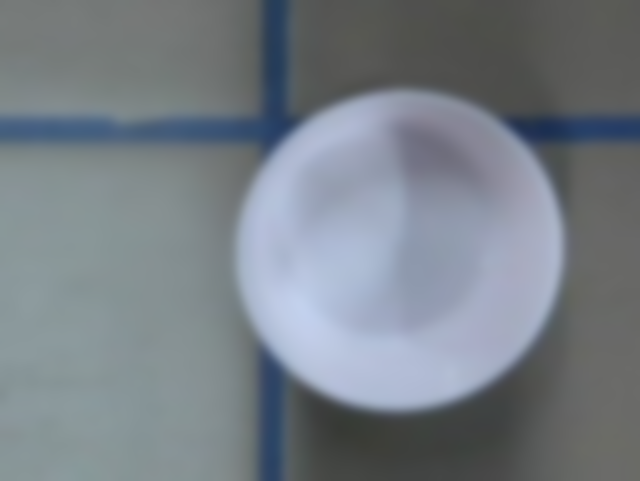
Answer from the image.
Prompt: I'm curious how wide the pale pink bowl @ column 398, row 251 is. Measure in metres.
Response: Around 0.121 meters.

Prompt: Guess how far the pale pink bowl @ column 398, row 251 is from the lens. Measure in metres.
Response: Around 0.456 meters.

